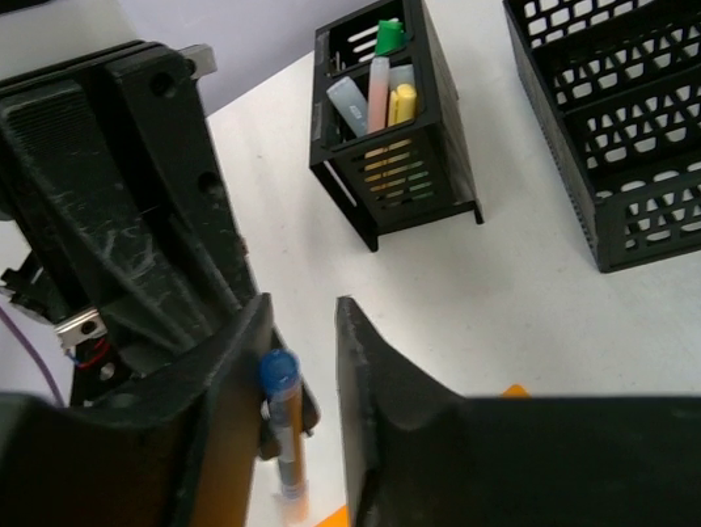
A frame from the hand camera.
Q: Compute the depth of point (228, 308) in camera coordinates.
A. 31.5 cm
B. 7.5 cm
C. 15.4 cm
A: C. 15.4 cm
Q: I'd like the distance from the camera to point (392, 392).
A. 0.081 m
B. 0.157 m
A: A. 0.081 m
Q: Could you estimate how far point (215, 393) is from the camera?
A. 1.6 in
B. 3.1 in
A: B. 3.1 in
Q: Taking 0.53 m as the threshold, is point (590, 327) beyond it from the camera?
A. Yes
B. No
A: B. No
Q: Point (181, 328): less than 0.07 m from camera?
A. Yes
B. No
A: B. No
